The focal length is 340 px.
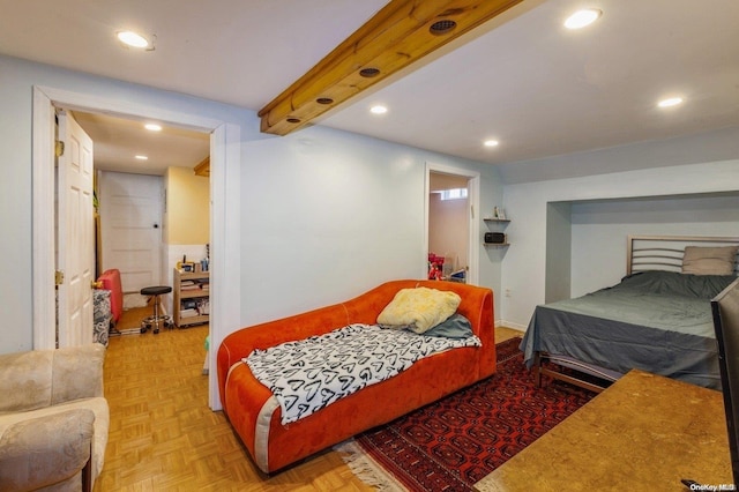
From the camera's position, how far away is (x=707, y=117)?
8.77 ft

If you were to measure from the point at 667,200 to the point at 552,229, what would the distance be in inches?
49.1

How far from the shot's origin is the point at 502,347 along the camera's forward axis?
398cm

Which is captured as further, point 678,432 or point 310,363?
point 310,363

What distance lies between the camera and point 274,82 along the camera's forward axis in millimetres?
2143

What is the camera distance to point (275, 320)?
2738 mm

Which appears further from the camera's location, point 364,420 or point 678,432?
point 364,420

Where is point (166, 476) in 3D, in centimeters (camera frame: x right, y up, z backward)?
(-110, -125, -186)

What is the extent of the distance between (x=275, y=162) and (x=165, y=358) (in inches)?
95.6

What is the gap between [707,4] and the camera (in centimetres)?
138

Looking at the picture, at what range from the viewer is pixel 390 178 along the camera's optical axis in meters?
3.54

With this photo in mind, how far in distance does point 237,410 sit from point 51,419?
35.3 inches

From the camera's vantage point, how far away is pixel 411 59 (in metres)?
1.51

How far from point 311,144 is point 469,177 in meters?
2.30

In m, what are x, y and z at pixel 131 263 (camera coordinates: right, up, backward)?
(-3.94, -0.30, -5.68)

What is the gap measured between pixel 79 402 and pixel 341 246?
2037 millimetres

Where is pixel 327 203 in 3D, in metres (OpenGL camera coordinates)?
(-0.38, 0.38, -3.07)

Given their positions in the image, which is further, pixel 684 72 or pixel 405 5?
pixel 684 72

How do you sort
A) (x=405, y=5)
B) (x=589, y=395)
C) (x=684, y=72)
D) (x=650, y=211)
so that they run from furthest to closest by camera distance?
(x=650, y=211), (x=589, y=395), (x=684, y=72), (x=405, y=5)

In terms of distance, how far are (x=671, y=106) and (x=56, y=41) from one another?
12.5 feet

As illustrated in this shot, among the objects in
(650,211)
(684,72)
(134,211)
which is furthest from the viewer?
(134,211)

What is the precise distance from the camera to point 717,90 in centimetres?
220

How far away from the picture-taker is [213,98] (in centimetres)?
241
